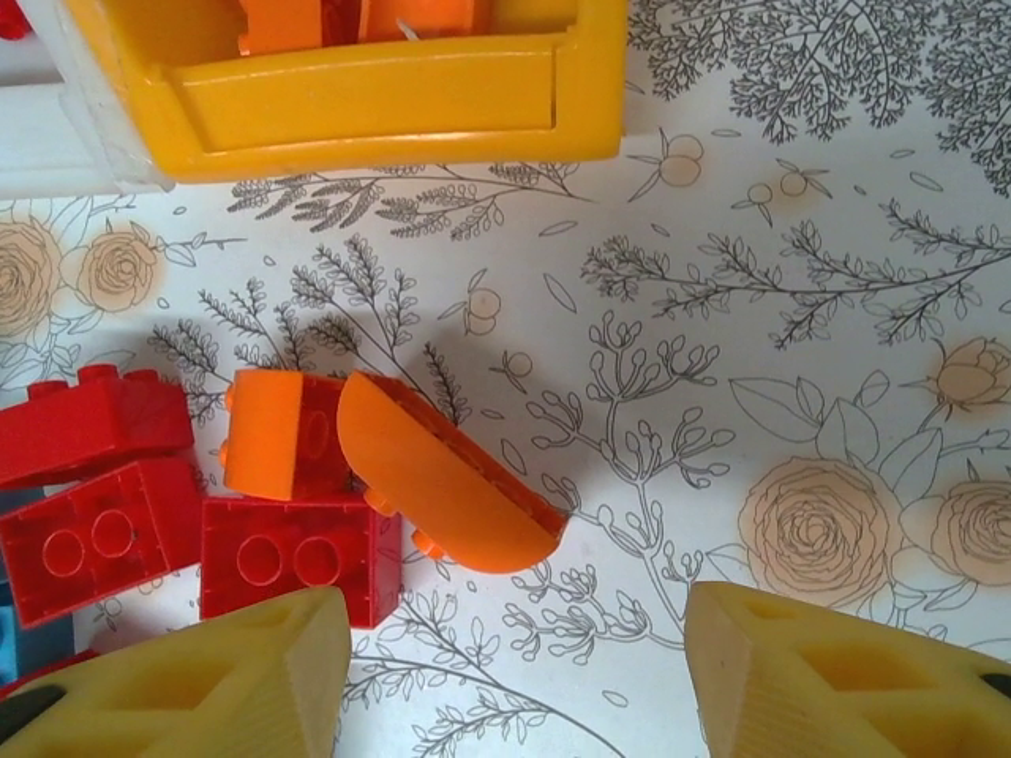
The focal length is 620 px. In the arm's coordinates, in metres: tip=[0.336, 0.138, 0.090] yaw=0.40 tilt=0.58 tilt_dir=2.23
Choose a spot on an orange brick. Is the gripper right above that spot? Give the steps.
Orange brick: pixel (277, 435)
Spot straight below the gripper: (549, 562)
Error right in the image: about -0.066 m
Error up in the image: about 0.029 m
Image right, in the arm's axes = (cos(yaw), sin(yaw)) = (cos(0.40), sin(0.40)) = (0.921, 0.389)
Image up, in the arm's axes = (-sin(yaw), cos(yaw)) = (-0.389, 0.921)
Move = error right * image right + error up * image up = -0.066 * (0.921, 0.389) + 0.029 * (-0.389, 0.921) = (-0.072, 0.001) m
Target = tip + move = (0.336, 0.138) + (-0.072, 0.001) = (0.264, 0.139) m
Length of the move = sqrt((-0.072)^2 + 0.001^2) = 0.072 m
Lined up (within 0.02 m)? 0.072 >= 0.02, so no
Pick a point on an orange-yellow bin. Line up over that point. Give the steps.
Orange-yellow bin: pixel (364, 103)
Spot straight below the gripper: (549, 562)
Error right in the image: about -0.041 m
Error up in the image: about 0.106 m
Image right, in the arm's axes = (cos(yaw), sin(yaw)) = (cos(0.40), sin(0.40)) = (0.921, 0.389)
Image up, in the arm's axes = (-sin(yaw), cos(yaw)) = (-0.389, 0.921)
Move = error right * image right + error up * image up = -0.041 * (0.921, 0.389) + 0.106 * (-0.389, 0.921) = (-0.079, 0.082) m
Target = tip + move = (0.336, 0.138) + (-0.079, 0.082) = (0.257, 0.220) m
Length of the move = sqrt((-0.079)^2 + 0.082^2) = 0.114 m
Already lined up (within 0.02 m)? 0.114 >= 0.02, so no
